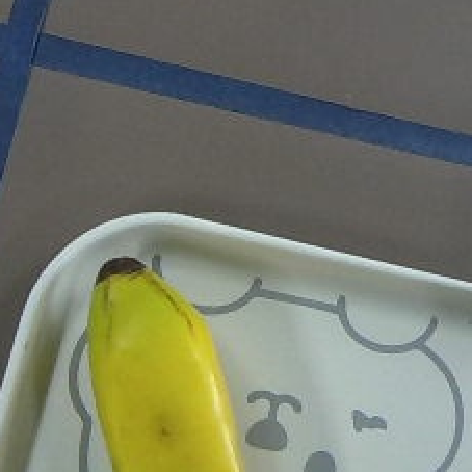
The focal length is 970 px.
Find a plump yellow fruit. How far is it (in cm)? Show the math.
Position in the image: (159, 387)
Opposite edges: (107, 444), (232, 413)
Apparent size = √((232 - 107)² + (444 - 413)²) = 129 px
Physical size ≈ 3.0 cm
Depth = focal length · physical size / apparent size = 970 · 3.0 / 129 = 22.6 cm
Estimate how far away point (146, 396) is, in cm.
23.2
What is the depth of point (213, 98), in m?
0.289
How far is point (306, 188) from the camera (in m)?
0.291
